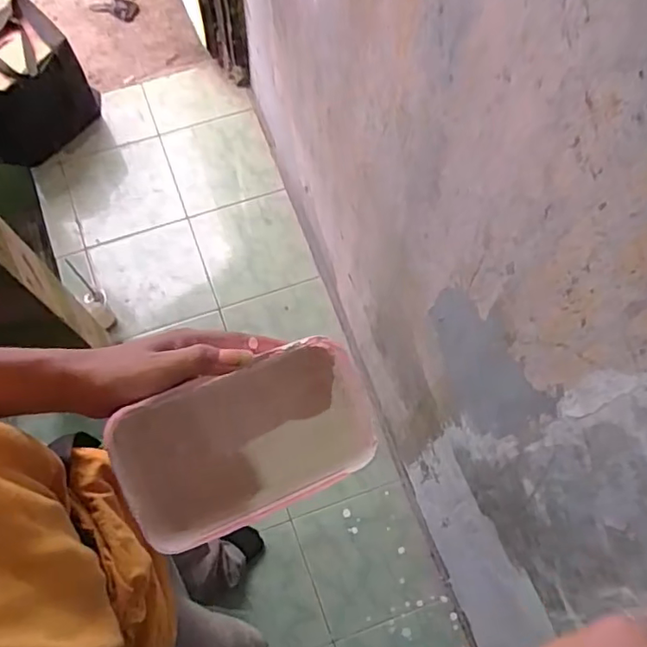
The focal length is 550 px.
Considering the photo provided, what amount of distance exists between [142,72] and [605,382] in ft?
5.818

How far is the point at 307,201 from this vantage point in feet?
5.102

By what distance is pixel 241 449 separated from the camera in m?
0.454

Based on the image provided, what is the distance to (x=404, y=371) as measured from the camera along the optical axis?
1.112 m

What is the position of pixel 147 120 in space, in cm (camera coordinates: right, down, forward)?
(-53.5, -60.0, 176.5)

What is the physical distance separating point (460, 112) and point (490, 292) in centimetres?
20.2

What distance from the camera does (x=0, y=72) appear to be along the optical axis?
1.426 meters

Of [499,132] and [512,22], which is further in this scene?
[499,132]

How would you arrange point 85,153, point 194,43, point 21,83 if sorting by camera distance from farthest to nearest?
1. point 194,43
2. point 85,153
3. point 21,83

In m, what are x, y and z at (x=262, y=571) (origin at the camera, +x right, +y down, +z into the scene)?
(-0.147, 0.594, 1.250)

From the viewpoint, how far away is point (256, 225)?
161.9 centimetres

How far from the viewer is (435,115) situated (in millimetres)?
690

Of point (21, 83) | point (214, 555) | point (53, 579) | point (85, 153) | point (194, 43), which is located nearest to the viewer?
point (53, 579)

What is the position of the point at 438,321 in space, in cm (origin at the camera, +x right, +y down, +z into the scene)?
(17.3, 0.2, 84.8)

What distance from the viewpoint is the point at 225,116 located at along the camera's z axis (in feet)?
5.663

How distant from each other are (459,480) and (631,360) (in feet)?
1.874

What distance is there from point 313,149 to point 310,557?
96.2 centimetres

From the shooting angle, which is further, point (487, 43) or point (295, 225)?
point (295, 225)

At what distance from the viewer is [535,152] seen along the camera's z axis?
524 mm

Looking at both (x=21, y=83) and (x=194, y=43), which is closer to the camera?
(x=21, y=83)

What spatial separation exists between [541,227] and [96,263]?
1283 mm

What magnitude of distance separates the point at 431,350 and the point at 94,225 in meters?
1.117

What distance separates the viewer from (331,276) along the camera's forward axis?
1586mm
